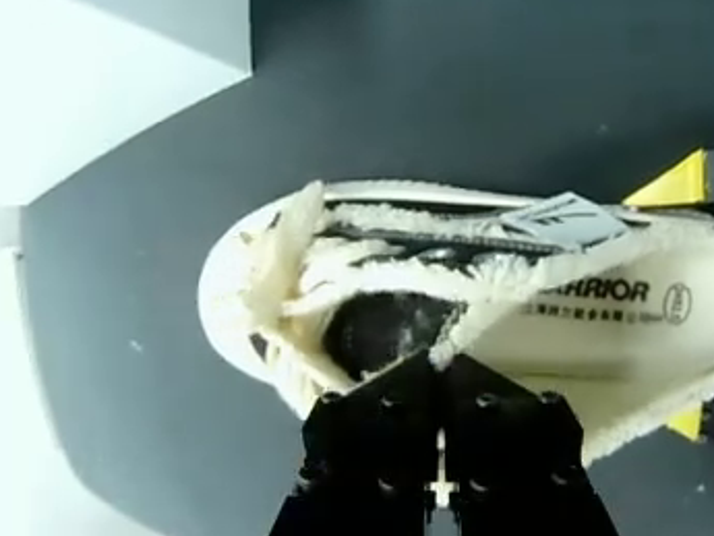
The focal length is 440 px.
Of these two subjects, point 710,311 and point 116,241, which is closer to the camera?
point 710,311

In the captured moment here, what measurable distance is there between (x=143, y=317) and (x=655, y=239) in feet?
1.07

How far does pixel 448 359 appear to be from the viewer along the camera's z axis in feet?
0.35

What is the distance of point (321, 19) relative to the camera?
22.4cm

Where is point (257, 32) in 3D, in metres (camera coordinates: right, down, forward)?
(-0.069, -0.144, 0.243)

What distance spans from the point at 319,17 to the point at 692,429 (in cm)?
28.3

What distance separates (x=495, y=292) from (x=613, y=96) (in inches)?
5.12

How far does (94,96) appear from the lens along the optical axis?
213mm

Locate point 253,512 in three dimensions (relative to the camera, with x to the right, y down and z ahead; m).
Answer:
(-0.085, 0.185, 0.289)

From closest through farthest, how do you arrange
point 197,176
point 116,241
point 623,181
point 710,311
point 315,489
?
point 315,489, point 710,311, point 623,181, point 197,176, point 116,241

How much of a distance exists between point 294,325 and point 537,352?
0.09 m

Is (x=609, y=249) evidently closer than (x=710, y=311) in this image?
Yes

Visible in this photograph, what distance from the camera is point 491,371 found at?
0.317 feet

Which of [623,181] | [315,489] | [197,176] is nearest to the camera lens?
[315,489]

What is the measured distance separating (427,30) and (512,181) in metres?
0.09

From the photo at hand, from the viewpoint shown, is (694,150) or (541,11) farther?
(541,11)

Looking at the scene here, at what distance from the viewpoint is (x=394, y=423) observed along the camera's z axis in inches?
3.35

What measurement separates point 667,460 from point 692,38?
21.6 cm

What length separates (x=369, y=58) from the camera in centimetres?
21.3

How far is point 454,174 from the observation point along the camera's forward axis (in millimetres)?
200

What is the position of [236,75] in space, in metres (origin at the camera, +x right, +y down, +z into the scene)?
(-0.076, -0.111, 0.239)

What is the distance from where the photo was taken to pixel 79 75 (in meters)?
0.18

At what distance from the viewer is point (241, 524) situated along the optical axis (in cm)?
29.9
